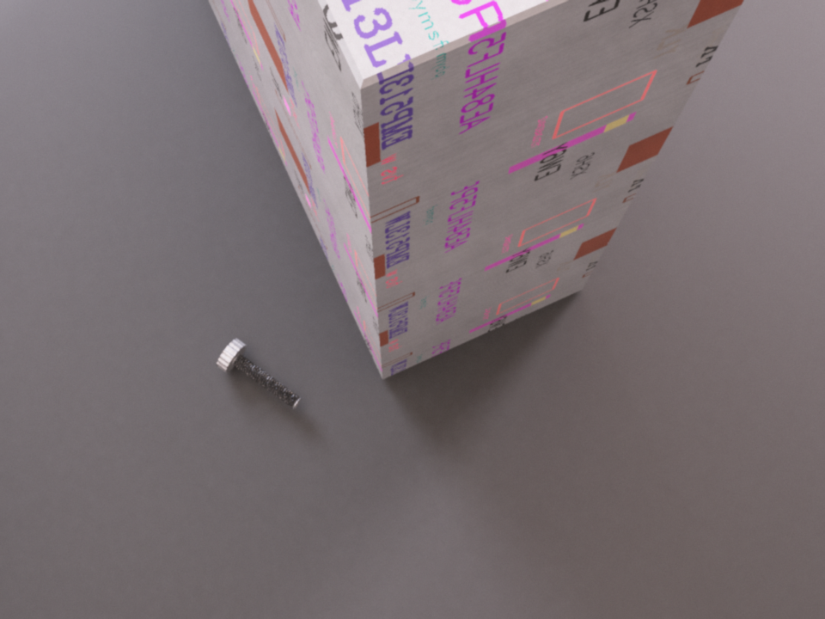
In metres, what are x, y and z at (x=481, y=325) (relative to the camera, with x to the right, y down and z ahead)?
(0.019, 0.004, 0.380)

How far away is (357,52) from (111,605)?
0.802 ft

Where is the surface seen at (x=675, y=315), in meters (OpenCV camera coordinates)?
(0.075, 0.002, 0.397)

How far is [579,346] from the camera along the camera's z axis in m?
0.40

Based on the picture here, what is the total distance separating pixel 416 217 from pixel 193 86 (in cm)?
18.5

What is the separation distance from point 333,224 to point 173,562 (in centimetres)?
11.8

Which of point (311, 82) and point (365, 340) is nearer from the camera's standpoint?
point (311, 82)

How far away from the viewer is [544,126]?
0.23 metres

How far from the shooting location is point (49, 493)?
1.263ft

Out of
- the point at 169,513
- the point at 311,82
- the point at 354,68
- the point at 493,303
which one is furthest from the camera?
the point at 169,513

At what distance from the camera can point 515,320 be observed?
397mm

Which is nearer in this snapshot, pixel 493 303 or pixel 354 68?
pixel 354 68

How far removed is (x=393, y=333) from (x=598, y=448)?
8.5 centimetres

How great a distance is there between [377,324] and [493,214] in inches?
2.40

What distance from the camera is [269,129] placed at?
0.40 metres

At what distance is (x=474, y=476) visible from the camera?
1.270 ft

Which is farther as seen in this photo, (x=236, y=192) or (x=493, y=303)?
(x=236, y=192)

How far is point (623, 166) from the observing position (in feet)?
0.91

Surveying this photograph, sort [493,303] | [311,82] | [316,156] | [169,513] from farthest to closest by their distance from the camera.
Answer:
[169,513] > [493,303] > [316,156] > [311,82]

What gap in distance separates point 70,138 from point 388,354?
0.401 ft

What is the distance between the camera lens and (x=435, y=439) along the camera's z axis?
15.32 inches

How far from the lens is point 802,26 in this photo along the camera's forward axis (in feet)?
1.37

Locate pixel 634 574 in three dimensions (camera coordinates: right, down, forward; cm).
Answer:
(6.1, 7.3, 38.2)
